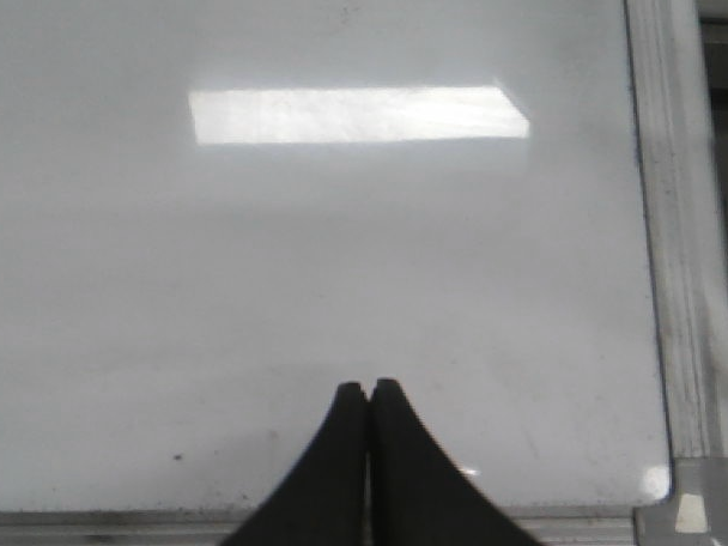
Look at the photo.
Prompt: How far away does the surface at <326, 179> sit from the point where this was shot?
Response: 0.183 m

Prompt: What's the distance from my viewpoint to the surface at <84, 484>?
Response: 0.167 m

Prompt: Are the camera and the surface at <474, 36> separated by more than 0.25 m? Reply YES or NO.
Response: NO

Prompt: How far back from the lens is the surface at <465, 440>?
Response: 0.177 m

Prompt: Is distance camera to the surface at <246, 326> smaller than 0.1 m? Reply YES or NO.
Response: NO

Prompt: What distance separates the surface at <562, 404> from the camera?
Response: 0.182 m

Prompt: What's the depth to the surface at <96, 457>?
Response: 0.166 m

